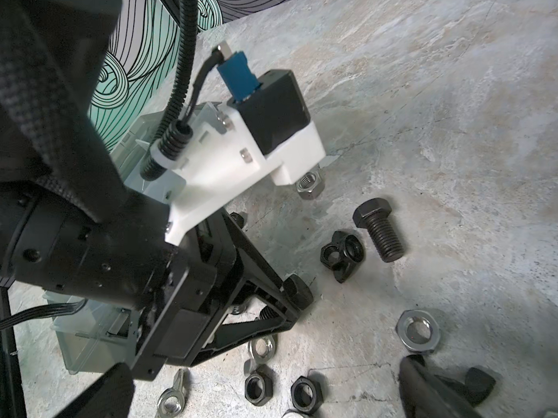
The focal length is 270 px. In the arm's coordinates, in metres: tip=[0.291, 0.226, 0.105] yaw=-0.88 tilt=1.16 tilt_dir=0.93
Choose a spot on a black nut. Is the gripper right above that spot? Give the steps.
Black nut: at (306, 389)
Spot straight below the gripper: (340, 400)
Offset right in the image ≈ -0.021 m
Offset up in the image ≈ 0.007 m
Image right, in the arm's axes = (cos(yaw), sin(yaw)) = (cos(-0.88), sin(-0.88)) = (0.637, -0.771)
Image up, in the arm's axes = (-sin(yaw), cos(yaw)) = (0.771, 0.637)
Move = offset right × image right + offset up × image up = -0.021 × (0.637, -0.771) + 0.007 × (0.771, 0.637) = (-0.008, 0.021) m
New position = tip + move = (0.291, 0.226) + (-0.008, 0.021) = (0.283, 0.247) m
Length of the move = √((-0.008)² + 0.021²) = 0.022 m
Lined up (within 0.02 m)? 0.022 ≥ 0.02, so no
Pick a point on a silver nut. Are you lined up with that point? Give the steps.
Silver nut: at (311, 191)
Spot straight below the gripper: (340, 400)
Offset right in the image ≈ 0.005 m (as if seen from straight overhead; perspective puts the point's pixel left of the landing spot)
Offset up in the image ≈ 0.150 m
Image right, in the arm's axes = (cos(yaw), sin(yaw)) = (cos(-0.88), sin(-0.88)) = (0.637, -0.771)
Image up, in the arm's axes = (-sin(yaw), cos(yaw)) = (0.771, 0.637)
Move = offset right × image right + offset up × image up = 0.005 × (0.637, -0.771) + 0.150 × (0.771, 0.637) = (0.119, 0.092) m
New position = tip + move = (0.291, 0.226) + (0.119, 0.092) = (0.410, 0.318) m
Length of the move = √(0.119² + 0.092²) = 0.150 m
Lined up (within 0.02 m)? 0.150 ≥ 0.02, so no
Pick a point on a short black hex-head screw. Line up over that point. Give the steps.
Short black hex-head screw: at (370, 214)
Spot straight below the gripper: (340, 400)
Offset right in the image ≈ 0.046 m
Offset up in the image ≈ 0.102 m
Image right, in the arm's axes = (cos(yaw), sin(yaw)) = (cos(-0.88), sin(-0.88)) = (0.637, -0.771)
Image up, in the arm's axes = (-sin(yaw), cos(yaw)) = (0.771, 0.637)
Move = offset right × image right + offset up × image up = 0.046 × (0.637, -0.771) + 0.102 × (0.771, 0.637) = (0.108, 0.030) m
New position = tip + move = (0.291, 0.226) + (0.108, 0.030) = (0.399, 0.256) m
Length of the move = √(0.108² + 0.030²) = 0.112 m
Lined up before moving (within 0.02 m)? 0.112 ≥ 0.02, so no
